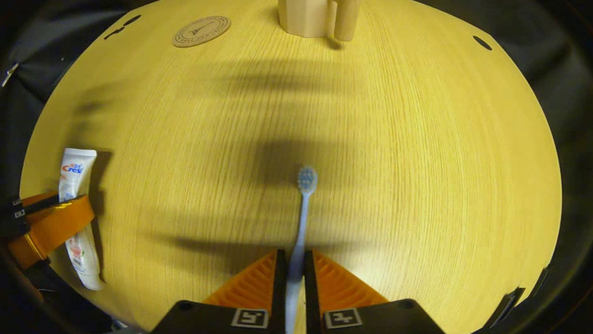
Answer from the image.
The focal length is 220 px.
the surface at (228, 238)/the surface at (351, 96) farther from lens = the surface at (351, 96)
3D dist the table at (430, 151) to the toothbrush at (299, 223) = 12.6 cm
line length the surface at (351, 96) to the surface at (118, 190) = 23.5 cm
camera range to the table at (430, 151) = 15.2 cm
shallower of the toothbrush at (299, 223) and the surface at (455, 136) = the toothbrush at (299, 223)
